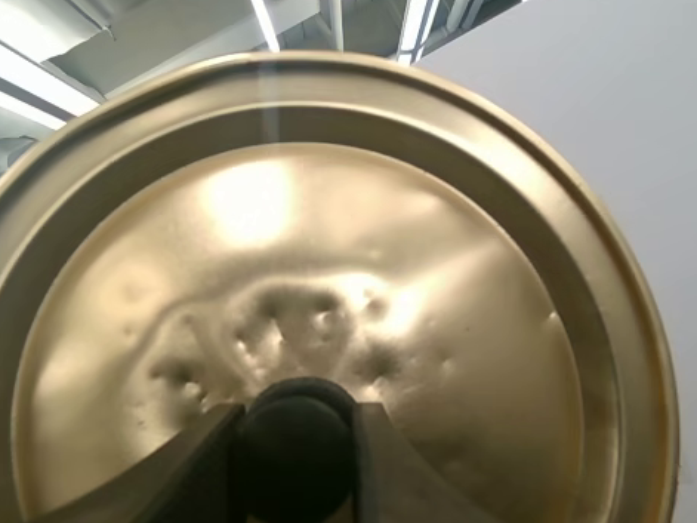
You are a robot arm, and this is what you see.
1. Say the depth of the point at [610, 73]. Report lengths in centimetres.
The camera is 48.1 centimetres from the point at [610, 73].
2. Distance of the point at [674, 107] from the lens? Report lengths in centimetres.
Maybe 46.5 centimetres.
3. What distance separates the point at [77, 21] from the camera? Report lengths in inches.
Its depth is about 113.0 inches.
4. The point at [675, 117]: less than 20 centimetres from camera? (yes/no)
no
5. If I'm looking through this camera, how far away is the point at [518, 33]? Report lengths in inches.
It's 20.0 inches away.
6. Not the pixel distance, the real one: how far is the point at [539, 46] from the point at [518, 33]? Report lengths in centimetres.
Just about 2.3 centimetres.
